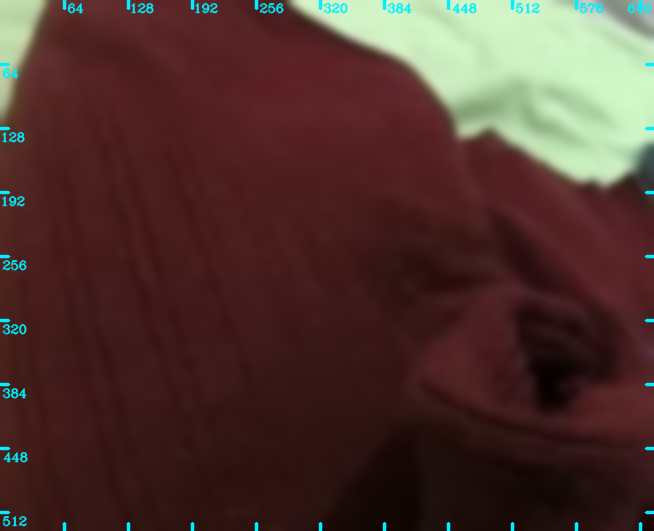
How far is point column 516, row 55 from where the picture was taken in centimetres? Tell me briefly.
It's roughly 37.1 cm from the lens.
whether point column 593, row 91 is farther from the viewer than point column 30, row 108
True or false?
true
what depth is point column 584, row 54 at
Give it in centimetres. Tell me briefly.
42.7 cm, roughly.
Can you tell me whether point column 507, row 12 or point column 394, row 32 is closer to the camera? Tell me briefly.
Point column 394, row 32, by the look of it.
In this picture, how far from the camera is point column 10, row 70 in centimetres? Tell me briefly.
The camera is 23.4 cm from point column 10, row 70.
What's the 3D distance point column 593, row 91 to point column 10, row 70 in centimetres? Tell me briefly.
The distance is about 35.1 cm.
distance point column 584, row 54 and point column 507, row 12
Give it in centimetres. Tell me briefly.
They're about 6.8 cm apart.
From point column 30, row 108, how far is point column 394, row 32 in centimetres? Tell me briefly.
Looks like 22.9 cm.
